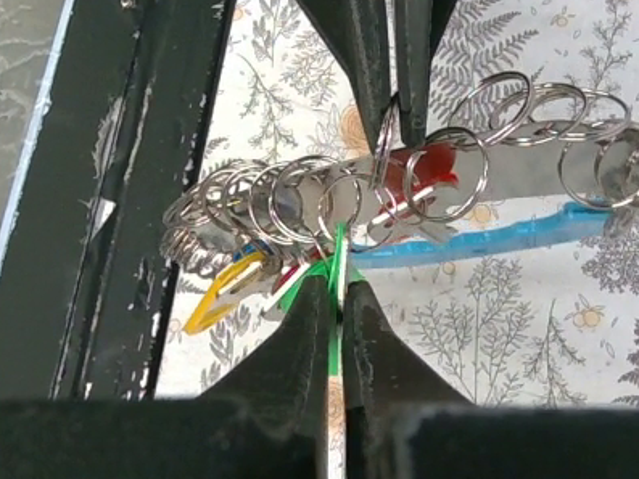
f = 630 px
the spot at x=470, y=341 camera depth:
39.6 cm
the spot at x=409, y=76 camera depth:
13.6 cm
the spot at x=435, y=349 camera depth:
39.7 cm
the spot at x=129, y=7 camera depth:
48.3 cm
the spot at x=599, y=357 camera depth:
38.4 cm
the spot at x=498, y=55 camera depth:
43.9 cm
